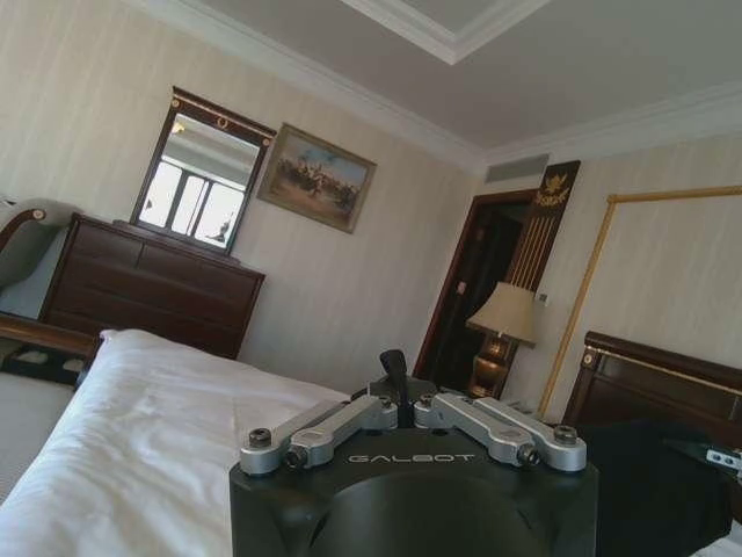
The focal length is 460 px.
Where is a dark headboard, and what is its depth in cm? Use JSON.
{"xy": [667, 384], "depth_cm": 200.2}
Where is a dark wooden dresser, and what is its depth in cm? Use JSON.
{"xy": [140, 284], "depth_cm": 277.9}
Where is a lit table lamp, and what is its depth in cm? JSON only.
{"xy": [501, 319], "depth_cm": 264.9}
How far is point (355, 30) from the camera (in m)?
2.81
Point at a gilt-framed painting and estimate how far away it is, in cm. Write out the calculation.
Pixel: (315, 176)
Edge pixels: (267, 159), (364, 197)
Span in the image = √((364 − 267)² + (197 − 159)²) = 104 px
Actual span ≈ 80.7 cm
Depth = focal length × actual span / span in the image = 460 × 80.7 / 104 = 356.9 cm
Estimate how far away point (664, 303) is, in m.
2.17
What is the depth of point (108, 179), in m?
3.08
